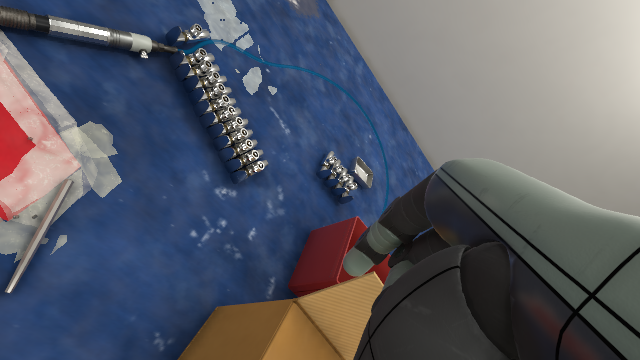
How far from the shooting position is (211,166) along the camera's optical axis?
0.594 meters

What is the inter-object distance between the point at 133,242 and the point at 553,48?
121.9cm

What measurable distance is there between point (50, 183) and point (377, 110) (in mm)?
959

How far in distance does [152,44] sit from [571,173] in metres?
1.434

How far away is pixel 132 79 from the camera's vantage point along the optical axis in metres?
0.529

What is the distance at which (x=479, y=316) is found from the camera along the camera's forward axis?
0.263 ft

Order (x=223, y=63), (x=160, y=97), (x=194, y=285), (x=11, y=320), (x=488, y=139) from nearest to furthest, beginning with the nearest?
(x=11, y=320), (x=194, y=285), (x=160, y=97), (x=223, y=63), (x=488, y=139)

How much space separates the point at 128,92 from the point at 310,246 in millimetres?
419

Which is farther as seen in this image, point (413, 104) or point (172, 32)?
point (413, 104)

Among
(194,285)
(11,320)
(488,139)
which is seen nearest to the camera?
(11,320)

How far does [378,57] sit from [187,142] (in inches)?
34.08

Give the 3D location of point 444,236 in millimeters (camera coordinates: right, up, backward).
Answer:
(46, -21, -127)

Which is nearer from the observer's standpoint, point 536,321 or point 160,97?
point 536,321

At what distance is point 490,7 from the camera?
101.7 cm

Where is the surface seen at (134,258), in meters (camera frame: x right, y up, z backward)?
(-0.249, -0.105, -0.458)

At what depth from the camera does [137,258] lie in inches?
18.16

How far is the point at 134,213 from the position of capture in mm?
475

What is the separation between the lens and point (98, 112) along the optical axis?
0.477 m

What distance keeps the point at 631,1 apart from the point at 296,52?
2.960ft

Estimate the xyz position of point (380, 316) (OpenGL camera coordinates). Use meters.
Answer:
(0.017, -0.039, -0.098)

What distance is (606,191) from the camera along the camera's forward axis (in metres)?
1.289

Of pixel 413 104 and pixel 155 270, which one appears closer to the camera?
pixel 155 270

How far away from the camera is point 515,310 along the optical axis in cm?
7.2
